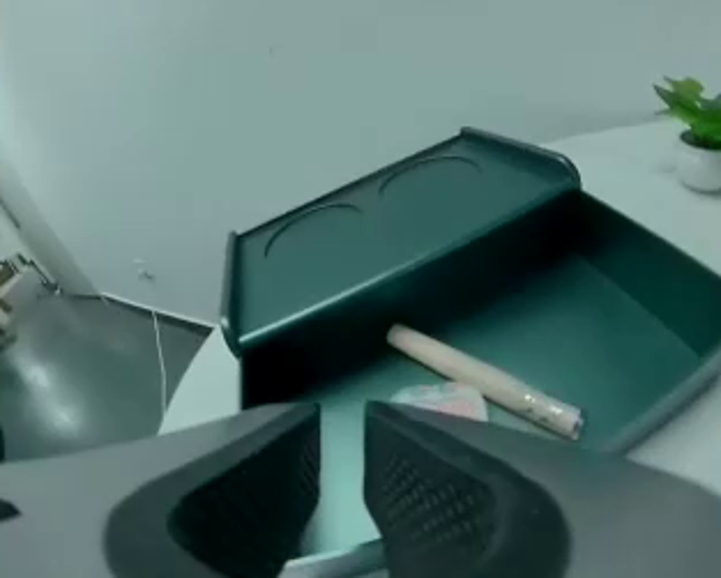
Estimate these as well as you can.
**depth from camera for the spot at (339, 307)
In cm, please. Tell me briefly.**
Measured from the camera, the spot at (339, 307) is 19 cm away.

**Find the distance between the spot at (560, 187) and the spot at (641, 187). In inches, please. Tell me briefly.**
The spot at (641, 187) lies at a distance from the spot at (560, 187) of about 6 in.

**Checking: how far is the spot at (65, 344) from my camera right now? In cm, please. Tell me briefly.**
Along the camera's viewing axis, the spot at (65, 344) is 206 cm out.

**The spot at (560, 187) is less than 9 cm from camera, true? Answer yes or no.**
no

